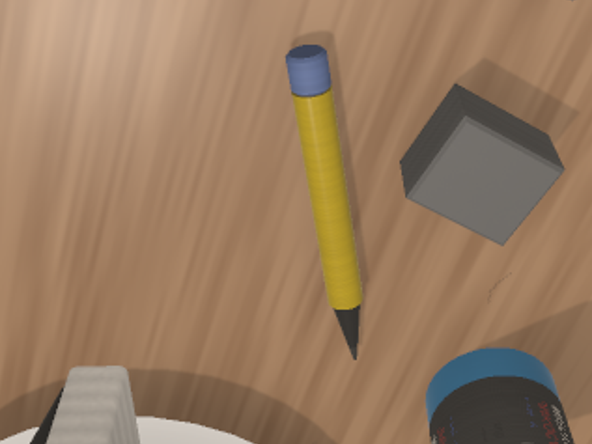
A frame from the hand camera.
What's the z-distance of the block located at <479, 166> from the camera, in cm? 26 cm
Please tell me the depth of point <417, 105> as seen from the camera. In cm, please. 27 cm
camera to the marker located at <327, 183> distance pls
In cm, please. 27 cm
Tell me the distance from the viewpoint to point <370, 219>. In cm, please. 30 cm
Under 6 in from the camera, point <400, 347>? no
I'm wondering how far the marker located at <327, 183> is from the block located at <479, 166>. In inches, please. 2 in
